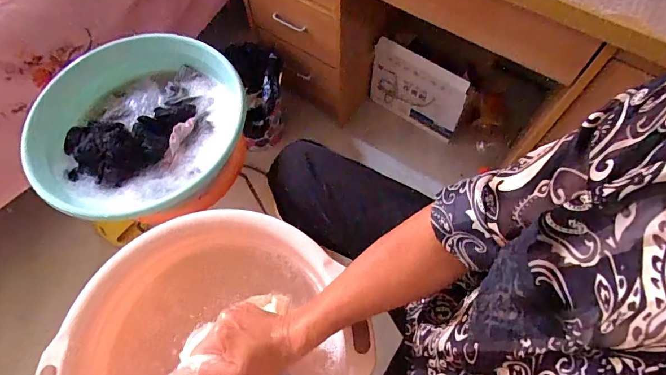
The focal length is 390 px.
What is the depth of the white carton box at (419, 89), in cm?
121.2
